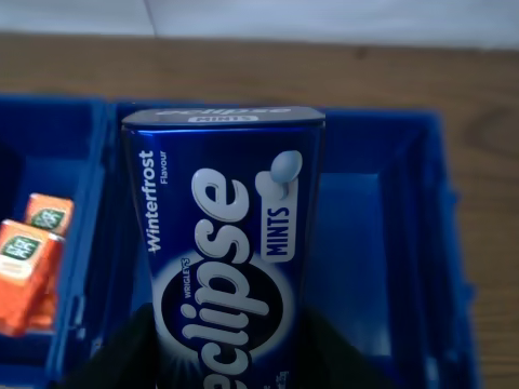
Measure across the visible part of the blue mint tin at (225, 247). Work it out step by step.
Real size ~ 3.2 cm
Edges: (145, 247), (306, 247)
Size in pixels = 306 - 145 = 161 px
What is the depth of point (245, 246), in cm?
6.9
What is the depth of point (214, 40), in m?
0.33
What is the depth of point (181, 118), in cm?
6.7
